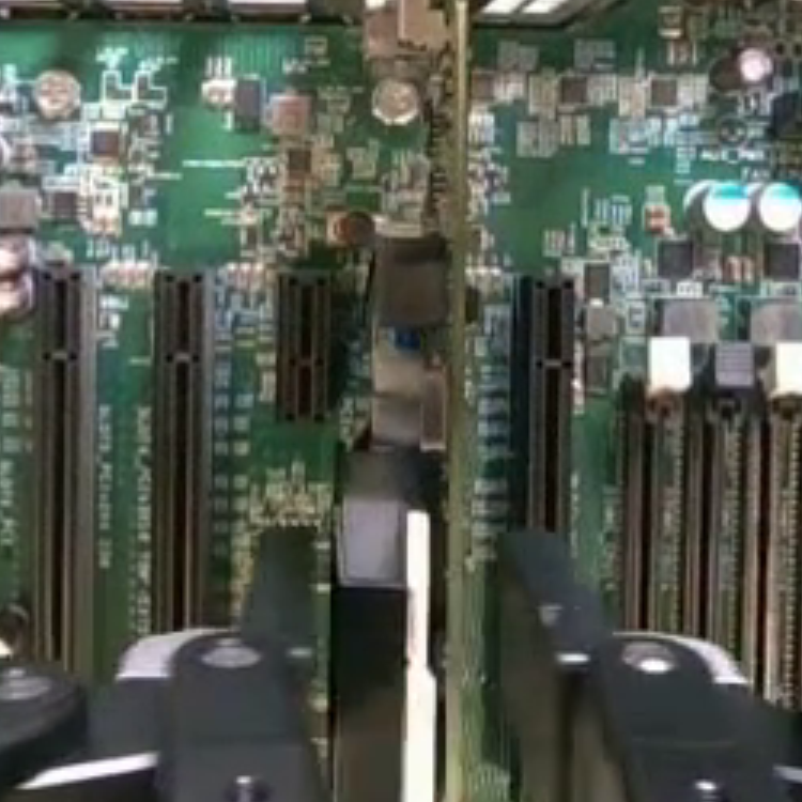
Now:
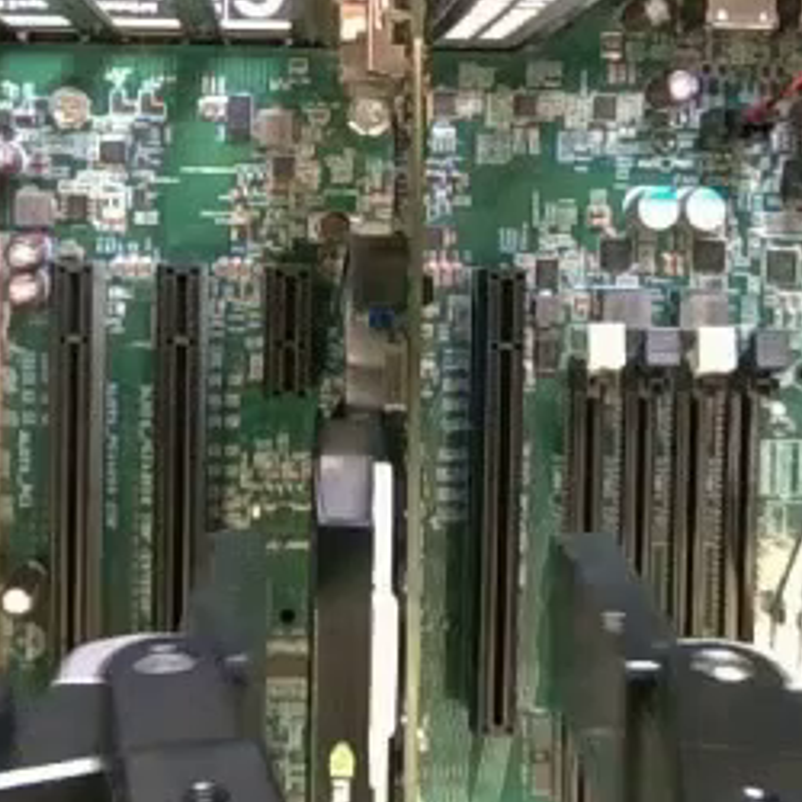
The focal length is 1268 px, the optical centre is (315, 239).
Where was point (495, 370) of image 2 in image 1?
[540, 390]
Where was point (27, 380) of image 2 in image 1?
[8, 401]
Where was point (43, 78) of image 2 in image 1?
[26, 60]
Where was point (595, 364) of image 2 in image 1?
[655, 383]
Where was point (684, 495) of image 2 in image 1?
[755, 533]
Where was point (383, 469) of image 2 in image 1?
[418, 518]
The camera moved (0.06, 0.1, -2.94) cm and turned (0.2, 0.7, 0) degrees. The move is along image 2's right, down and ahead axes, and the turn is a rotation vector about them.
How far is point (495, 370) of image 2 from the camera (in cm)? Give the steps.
In image 1: (540, 390)
Lens distortion: small
With the camera's turn undone = (540, 390) rotated by (-0.2, -0.7, 0) degrees = (524, 394)
Parallax in x = 524 - 495 = 29 px
Pixels from centre = 524 - 315 = 209 px
Depth = (focal length * move right - pixels from centre * move ahead) / parallax = (1268 * 0.06 - 209 * (-2.94)) / 29 = (76.08 - (-614.46)) / 29 = 690.54 / 29 = 23.8 cm
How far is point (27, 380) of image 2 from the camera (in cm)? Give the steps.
In image 1: (8, 401)
Lens distortion: small
With the camera's turn undone = (8, 401) rotated by (-0.2, -0.7, 0) degrees = (-9, 406)
Parallax in x = -9 - 27 = -36 px
Pixels from centre = -9 - 315 = -324 px
Depth = (focal length * move right - pixels from centre * move ahead) / parallax = (1268 * 0.06 - (-324) * (-2.94)) / (-36) = (76.08 - 952.56) / (-36) = -876.48 / (-36) = 24.3 cm
